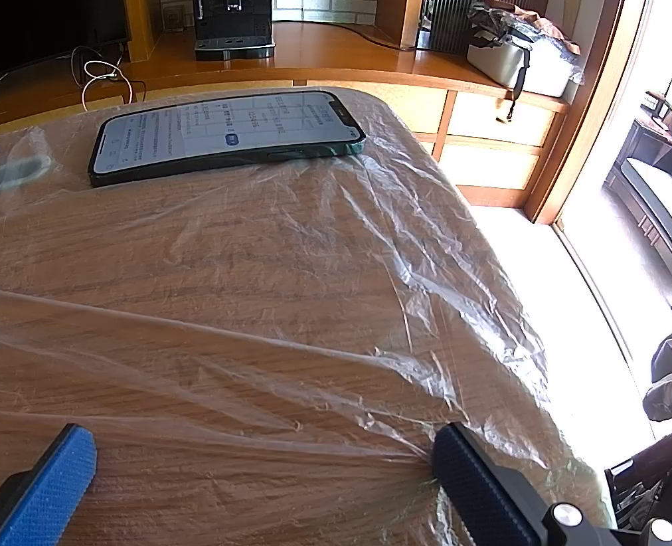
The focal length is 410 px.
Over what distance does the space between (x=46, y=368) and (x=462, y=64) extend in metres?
1.46

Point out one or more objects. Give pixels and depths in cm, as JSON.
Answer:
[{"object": "plastic sheet", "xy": [223, 295], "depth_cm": 13.8}, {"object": "lit phone", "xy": [230, 137], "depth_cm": 19.7}]

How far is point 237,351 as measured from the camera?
4.91 inches

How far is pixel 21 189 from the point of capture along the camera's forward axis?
167 millimetres

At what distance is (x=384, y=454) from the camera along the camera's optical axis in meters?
0.11

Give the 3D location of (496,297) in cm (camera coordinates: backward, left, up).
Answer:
(-15.5, -6.5, -0.9)

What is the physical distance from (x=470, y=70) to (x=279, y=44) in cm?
62.7

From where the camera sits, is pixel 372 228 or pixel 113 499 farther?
pixel 372 228

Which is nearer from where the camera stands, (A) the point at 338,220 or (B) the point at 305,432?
(B) the point at 305,432

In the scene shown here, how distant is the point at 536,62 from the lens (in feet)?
3.49

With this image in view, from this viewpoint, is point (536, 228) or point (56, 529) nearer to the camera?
point (56, 529)

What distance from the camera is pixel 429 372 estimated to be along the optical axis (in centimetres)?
12.9

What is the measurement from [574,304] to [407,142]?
4.353 feet

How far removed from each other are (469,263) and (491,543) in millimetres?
115

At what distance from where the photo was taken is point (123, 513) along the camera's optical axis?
0.09m

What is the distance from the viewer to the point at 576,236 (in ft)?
4.87

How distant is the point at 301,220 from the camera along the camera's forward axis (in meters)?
0.17

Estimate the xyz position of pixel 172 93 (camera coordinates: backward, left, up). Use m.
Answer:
(-0.949, 0.410, 0.489)
